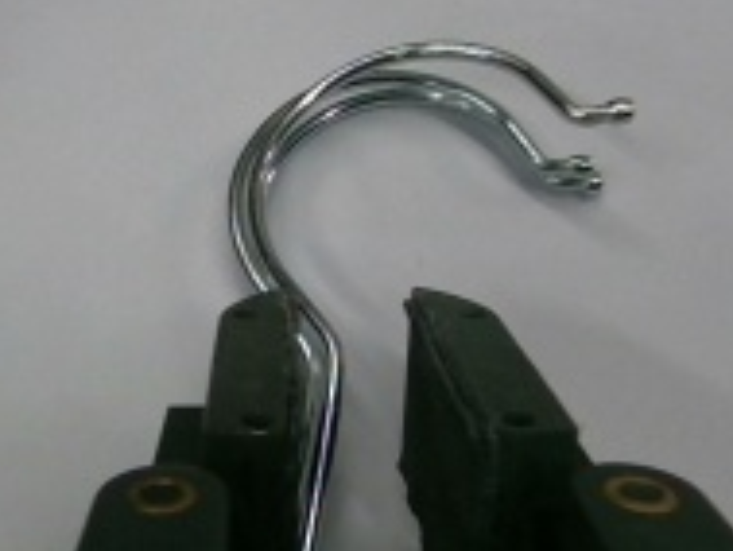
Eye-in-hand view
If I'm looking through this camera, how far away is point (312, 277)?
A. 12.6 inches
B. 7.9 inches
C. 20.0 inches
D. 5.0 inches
D
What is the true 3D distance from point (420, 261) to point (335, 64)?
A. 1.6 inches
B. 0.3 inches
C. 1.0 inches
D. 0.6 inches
A
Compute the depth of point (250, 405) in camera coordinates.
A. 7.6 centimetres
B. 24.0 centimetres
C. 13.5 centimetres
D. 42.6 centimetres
A
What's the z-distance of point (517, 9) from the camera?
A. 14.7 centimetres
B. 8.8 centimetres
A
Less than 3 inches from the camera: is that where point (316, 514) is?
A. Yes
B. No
B
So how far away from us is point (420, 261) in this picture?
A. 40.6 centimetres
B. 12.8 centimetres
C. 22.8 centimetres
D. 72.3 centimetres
B
